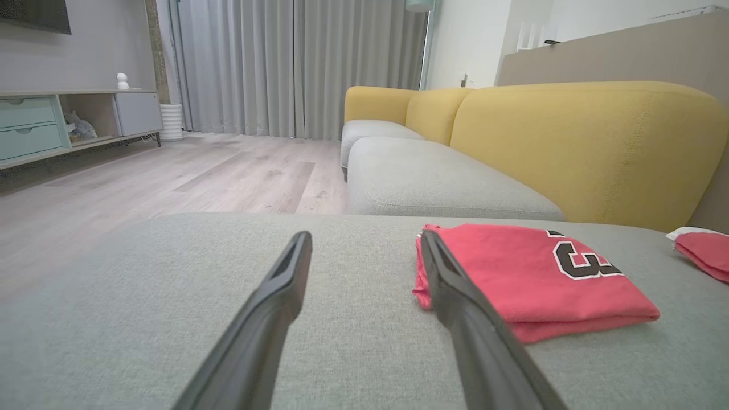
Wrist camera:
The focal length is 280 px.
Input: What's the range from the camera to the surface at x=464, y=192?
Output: Its depth is about 0.717m.
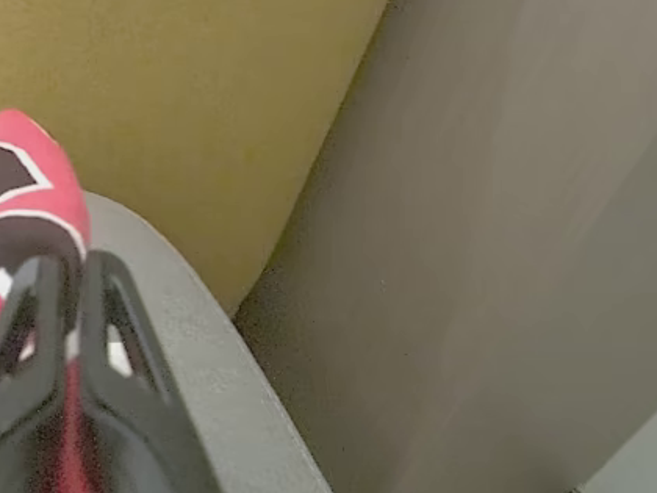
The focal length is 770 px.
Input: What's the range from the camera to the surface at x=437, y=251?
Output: Its depth is about 0.565m.
